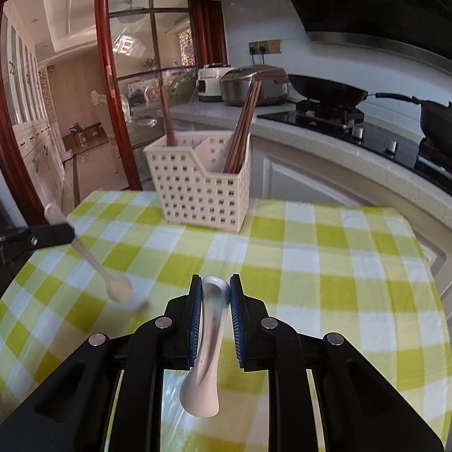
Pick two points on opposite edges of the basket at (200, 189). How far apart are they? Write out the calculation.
Physical size ≈ 16.4 cm
Edges: (196, 225), (197, 131)
Size in the image = √((197 - 196)² + (225 - 131)²) = 94 px
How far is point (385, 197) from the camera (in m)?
0.364
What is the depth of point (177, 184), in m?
0.326
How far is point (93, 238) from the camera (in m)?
0.383
